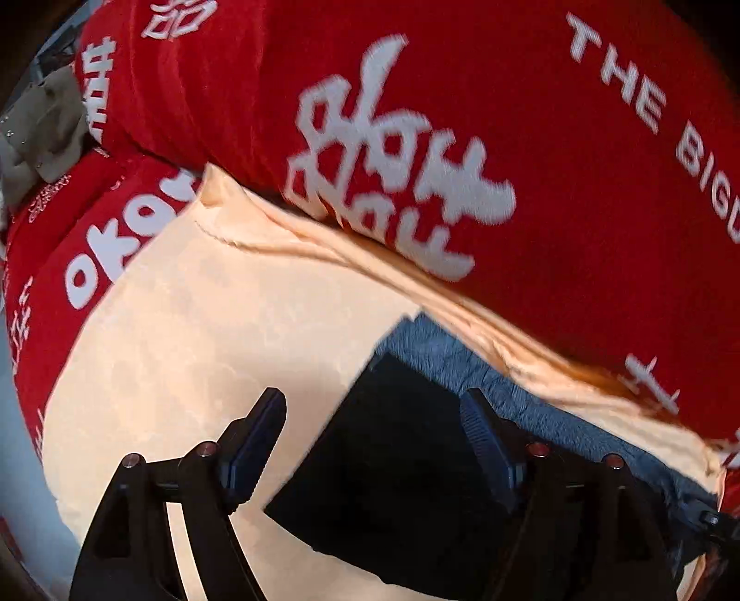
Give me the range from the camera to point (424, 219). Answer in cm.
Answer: 18.0 centimeters
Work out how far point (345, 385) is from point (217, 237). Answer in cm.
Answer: 16.5 centimeters
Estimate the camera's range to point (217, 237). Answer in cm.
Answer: 21.4 centimeters
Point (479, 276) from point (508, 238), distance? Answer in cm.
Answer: 3.8 centimeters
